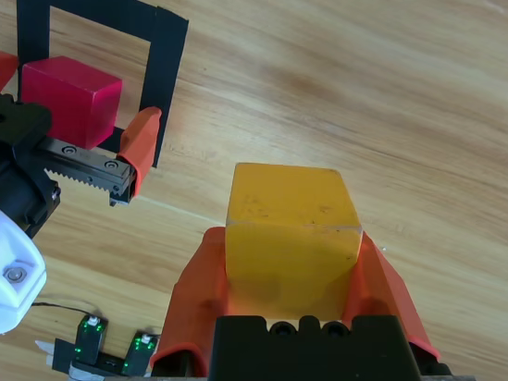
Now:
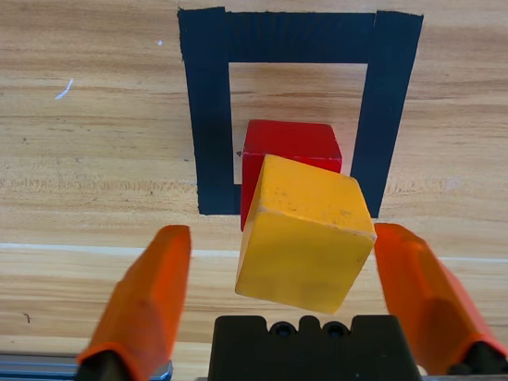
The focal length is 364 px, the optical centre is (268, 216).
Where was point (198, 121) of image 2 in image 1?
[23, 43]
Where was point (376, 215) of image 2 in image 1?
[155, 166]
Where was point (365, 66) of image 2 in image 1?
[148, 43]
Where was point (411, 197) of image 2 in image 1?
[181, 158]
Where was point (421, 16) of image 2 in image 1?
[187, 20]
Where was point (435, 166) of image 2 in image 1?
[198, 138]
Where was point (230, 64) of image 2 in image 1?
[51, 7]
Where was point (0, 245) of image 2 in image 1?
out of view
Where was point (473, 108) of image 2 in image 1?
[223, 100]
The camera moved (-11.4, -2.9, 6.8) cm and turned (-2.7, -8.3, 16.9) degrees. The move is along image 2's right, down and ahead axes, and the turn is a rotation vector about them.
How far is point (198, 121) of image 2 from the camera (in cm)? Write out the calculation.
Same point in image 1: (23, 43)
Lens distortion: small
Without the rotation = (23, 43) rotated by (2.7, 8.3, -16.9) degrees = (51, 105)
Parallax in x = 51 - 198 = -147 px
Pixels from centre = 51 - 268 = -217 px
Depth = (focal length * move right - pixels from centre * move ahead) / parallax = (364 * (-11.4) - (-217) * 6.8) / (-147) = (-4149.6 - (-1475.6)) / (-147) = -2674 / (-147) = 18.2 cm
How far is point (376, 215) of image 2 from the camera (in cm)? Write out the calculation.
Same point in image 1: (155, 166)
Lens distortion: small
Without the rotation = (155, 166) rotated by (2.7, 8.3, -16.9) degrees = (198, 177)
Parallax in x = 198 - 376 = -178 px
Pixels from centre = 198 - 268 = -70 px
Depth = (focal length * move right - pixels from centre * move ahead) / parallax = (364 * (-11.4) - (-70) * 6.8) / (-178) = (-4149.6 - (-476)) / (-178) = -3673.6 / (-178) = 20.6 cm
